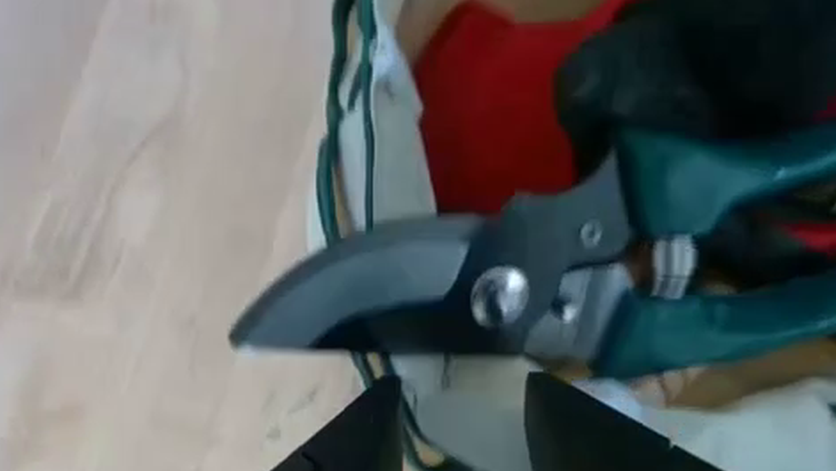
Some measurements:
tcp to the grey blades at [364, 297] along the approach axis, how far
1.2 centimeters

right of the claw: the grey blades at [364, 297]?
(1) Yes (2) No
2

